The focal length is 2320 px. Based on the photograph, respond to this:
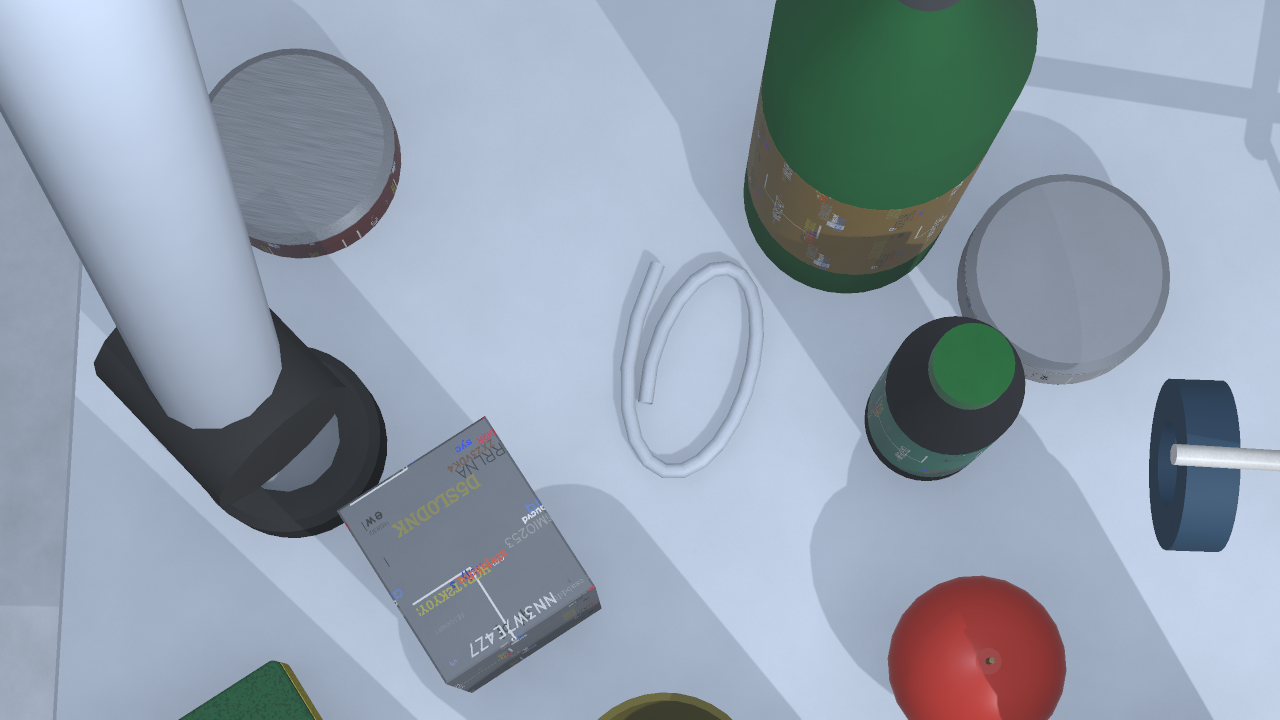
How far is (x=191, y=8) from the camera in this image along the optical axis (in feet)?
3.33

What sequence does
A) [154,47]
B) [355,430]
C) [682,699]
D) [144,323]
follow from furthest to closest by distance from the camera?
[355,430], [682,699], [144,323], [154,47]

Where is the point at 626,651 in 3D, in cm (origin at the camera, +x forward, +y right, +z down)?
(96.7, -0.6, 12.2)

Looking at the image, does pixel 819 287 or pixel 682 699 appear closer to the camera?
pixel 682 699

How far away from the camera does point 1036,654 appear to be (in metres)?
0.91

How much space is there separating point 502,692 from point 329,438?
13.3 cm

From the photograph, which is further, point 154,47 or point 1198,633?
point 1198,633

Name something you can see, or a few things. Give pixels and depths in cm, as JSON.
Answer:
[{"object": "can", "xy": [306, 150], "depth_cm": 96.7}]

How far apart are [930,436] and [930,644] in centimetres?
8.9

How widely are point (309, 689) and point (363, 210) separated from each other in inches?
7.90

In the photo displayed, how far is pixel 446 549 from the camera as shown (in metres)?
0.84

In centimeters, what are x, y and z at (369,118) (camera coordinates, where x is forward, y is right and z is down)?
(96.9, -11.3, -10.1)

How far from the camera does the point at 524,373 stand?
0.99 metres

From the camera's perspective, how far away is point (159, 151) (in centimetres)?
52.0

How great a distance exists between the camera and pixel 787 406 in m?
0.98

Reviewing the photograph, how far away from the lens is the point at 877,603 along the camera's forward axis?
3.182ft

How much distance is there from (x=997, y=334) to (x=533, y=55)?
27.4 cm

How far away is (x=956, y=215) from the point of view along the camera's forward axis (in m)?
1.00
